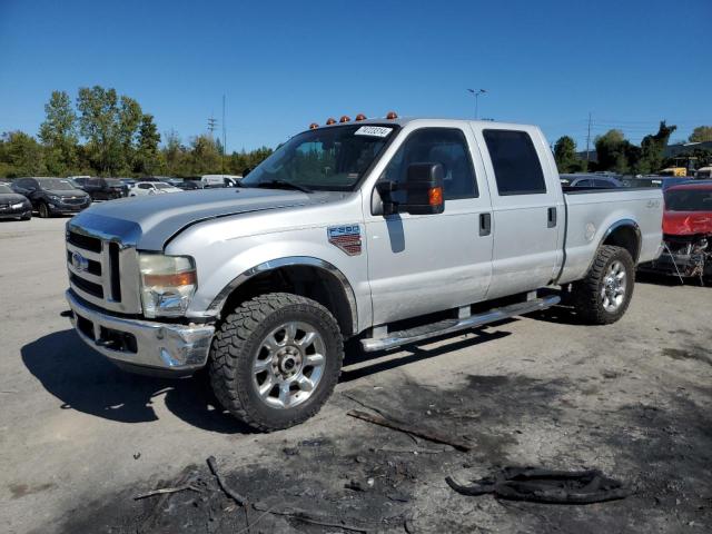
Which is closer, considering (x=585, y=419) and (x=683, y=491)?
(x=683, y=491)

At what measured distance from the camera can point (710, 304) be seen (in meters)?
7.56

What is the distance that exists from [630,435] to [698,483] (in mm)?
601

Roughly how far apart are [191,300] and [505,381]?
8.69 ft

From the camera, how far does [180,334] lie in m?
3.28

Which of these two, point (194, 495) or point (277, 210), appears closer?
point (194, 495)

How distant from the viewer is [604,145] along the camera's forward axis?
48.5 metres

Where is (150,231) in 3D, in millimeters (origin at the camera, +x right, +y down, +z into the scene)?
(-1188, -203, 3389)

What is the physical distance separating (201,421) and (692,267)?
7.52 m

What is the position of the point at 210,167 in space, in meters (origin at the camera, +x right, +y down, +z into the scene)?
(-17.63, -12.09, 71.06)

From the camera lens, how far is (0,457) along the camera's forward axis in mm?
3506

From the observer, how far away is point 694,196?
9320mm

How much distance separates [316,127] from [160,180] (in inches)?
1677

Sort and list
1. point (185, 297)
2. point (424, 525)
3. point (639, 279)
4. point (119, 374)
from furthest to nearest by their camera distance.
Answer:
point (639, 279)
point (119, 374)
point (185, 297)
point (424, 525)

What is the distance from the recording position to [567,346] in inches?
223

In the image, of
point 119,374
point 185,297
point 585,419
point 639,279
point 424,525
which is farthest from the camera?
point 639,279

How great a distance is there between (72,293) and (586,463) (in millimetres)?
3586

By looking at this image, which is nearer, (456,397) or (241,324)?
(241,324)

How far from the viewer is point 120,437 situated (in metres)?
3.77

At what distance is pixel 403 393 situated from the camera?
4441 mm

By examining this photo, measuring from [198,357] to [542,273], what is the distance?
11.1 ft

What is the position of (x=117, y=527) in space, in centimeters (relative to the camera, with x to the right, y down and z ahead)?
(-114, 125, 280)

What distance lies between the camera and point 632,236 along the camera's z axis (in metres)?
6.58
